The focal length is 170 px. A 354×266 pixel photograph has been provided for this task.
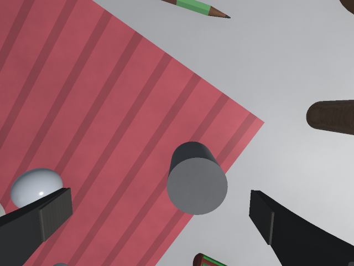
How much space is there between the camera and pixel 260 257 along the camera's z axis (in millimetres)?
211

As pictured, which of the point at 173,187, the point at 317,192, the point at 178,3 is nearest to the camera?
the point at 173,187

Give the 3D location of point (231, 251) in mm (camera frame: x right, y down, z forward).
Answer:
(68, 148, 211)

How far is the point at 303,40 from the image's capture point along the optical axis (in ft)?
0.57

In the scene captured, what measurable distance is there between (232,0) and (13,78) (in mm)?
245

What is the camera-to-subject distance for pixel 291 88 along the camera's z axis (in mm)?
180

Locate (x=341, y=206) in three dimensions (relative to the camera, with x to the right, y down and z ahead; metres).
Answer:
(0.192, 0.086, 0.199)

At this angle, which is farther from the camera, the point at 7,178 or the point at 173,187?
the point at 7,178

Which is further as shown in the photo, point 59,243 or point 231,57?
point 59,243

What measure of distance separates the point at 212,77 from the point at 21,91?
0.687ft

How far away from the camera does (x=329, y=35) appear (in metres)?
0.17

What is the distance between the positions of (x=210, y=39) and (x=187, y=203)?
160 mm

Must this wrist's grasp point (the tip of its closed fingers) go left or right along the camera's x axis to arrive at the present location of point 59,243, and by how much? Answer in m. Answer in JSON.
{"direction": "left", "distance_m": 0.138}

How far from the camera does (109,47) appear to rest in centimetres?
17.8

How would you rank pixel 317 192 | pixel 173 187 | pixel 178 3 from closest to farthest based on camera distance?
pixel 173 187
pixel 178 3
pixel 317 192

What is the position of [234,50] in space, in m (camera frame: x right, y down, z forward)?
(0.060, -0.086, 0.176)

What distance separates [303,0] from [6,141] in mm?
352

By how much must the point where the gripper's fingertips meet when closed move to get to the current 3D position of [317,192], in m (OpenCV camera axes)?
(0.172, 0.029, 0.096)

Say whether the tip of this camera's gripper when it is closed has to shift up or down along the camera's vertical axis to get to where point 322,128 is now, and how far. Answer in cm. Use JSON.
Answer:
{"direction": "up", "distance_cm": 4.5}

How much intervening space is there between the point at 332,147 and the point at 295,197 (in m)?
0.07

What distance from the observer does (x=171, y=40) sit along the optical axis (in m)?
0.18

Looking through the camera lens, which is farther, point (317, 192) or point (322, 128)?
point (317, 192)

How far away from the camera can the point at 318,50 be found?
0.571 feet

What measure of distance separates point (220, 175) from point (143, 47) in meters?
0.15

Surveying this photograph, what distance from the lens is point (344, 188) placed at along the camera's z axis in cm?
19.5

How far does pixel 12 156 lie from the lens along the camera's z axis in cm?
19.9

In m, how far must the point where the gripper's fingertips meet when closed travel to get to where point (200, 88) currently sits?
0.12
